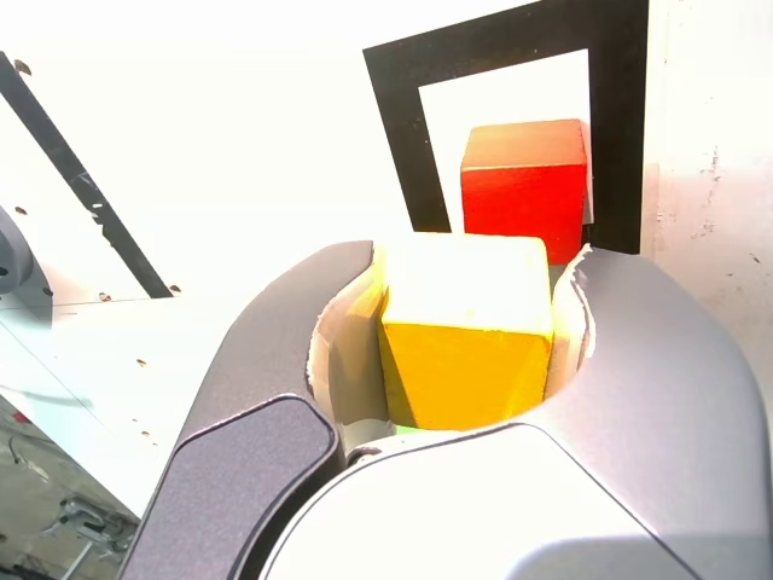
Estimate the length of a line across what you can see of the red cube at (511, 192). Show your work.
Physical size ≈ 4.0 cm
Endpoints: (461, 192), (585, 192)
Apparent size = 585 - 461 = 124 px
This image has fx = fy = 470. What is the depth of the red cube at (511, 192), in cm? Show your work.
Depth = focal length · physical size / apparent size = 470 · 4.0 / 124 = 15.2 cm
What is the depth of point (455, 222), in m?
0.218
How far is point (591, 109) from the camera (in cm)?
17.3
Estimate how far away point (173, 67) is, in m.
0.204
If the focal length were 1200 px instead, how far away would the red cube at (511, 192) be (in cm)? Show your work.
Depth = focal length · physical size / apparent size = 1200 · 4.0 / 124 = 38.7 cm
